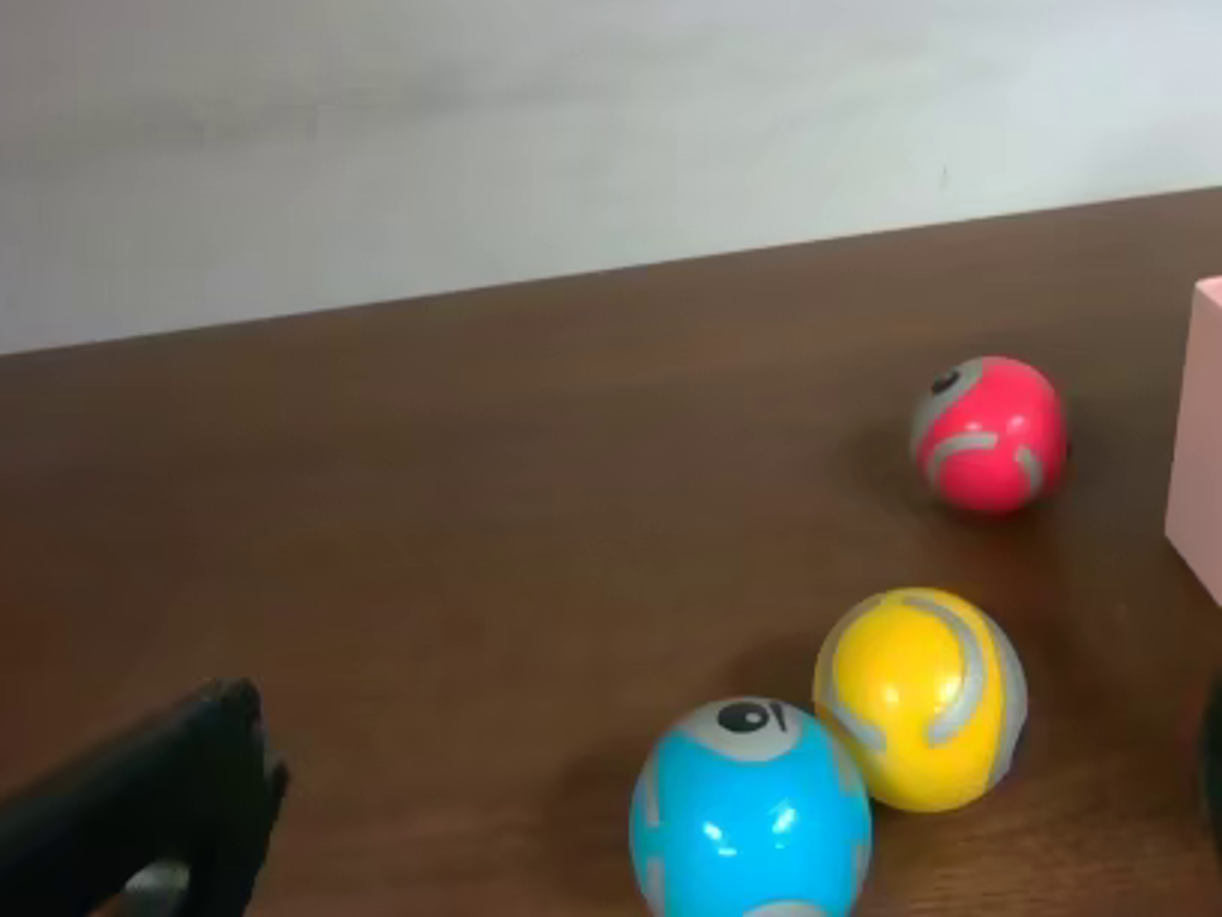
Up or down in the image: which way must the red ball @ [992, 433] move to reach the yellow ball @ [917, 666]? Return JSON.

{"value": "down"}

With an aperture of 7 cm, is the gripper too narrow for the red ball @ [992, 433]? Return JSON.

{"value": false}

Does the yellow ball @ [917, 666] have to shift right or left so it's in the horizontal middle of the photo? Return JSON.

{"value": "left"}

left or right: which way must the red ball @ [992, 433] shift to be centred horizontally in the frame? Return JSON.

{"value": "left"}

